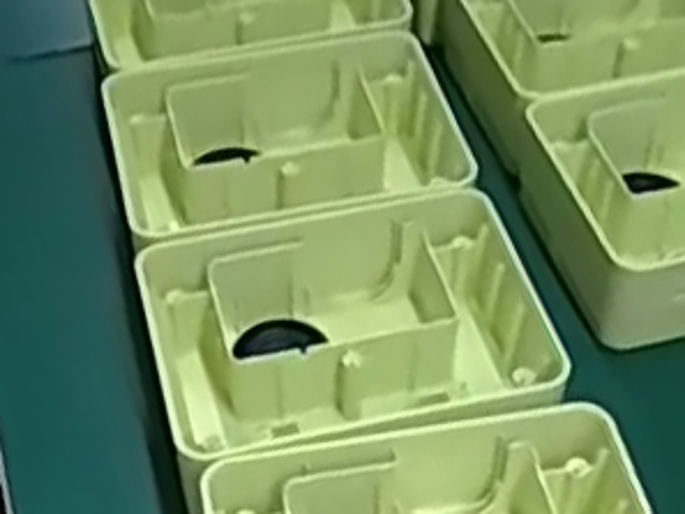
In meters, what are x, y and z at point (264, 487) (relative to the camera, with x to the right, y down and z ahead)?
(-0.026, 0.077, 0.453)

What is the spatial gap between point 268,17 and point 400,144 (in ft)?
0.304

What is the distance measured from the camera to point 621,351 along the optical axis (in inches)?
21.88

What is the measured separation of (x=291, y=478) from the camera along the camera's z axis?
451 millimetres

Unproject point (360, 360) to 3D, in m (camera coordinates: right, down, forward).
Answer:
(0.007, 0.038, 0.503)

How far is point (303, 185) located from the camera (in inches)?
22.95

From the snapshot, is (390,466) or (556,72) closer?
(390,466)

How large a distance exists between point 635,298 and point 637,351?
0.123ft

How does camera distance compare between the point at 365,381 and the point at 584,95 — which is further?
the point at 584,95

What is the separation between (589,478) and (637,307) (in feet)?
0.293

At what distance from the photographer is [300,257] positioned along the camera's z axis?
0.539 metres

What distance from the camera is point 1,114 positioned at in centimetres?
68.2

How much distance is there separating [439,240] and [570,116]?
9.0 cm

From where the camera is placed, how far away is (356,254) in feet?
1.797

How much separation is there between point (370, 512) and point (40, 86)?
31.8cm

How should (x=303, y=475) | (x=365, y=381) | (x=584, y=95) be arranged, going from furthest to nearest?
(x=584, y=95)
(x=365, y=381)
(x=303, y=475)

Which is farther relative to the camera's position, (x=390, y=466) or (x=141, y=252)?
(x=141, y=252)

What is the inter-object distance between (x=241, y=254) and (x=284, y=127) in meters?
0.118

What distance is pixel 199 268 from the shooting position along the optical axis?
0.525m

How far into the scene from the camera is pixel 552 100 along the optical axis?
0.579 m

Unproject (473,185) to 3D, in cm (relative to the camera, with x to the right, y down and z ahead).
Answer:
(5.2, -2.8, 54.2)

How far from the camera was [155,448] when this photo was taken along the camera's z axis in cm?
52.6

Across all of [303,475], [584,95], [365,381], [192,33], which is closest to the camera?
[303,475]
